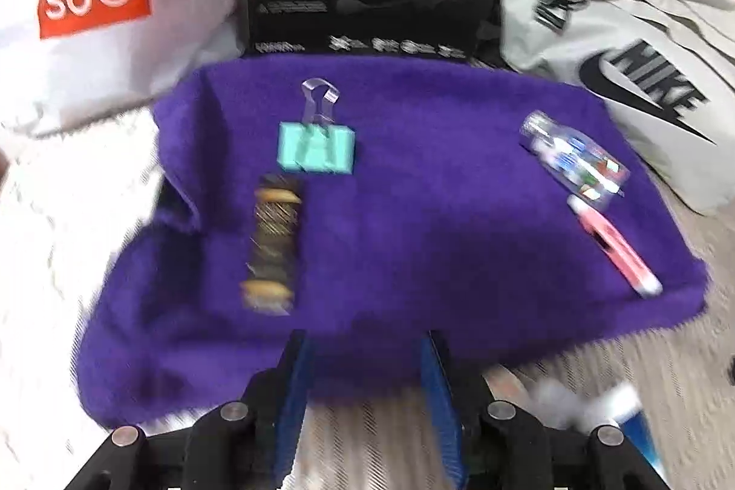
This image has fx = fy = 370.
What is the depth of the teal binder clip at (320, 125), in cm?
22.4
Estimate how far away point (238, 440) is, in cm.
6.9
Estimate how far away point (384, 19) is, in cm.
27.3
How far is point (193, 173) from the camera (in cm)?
17.7
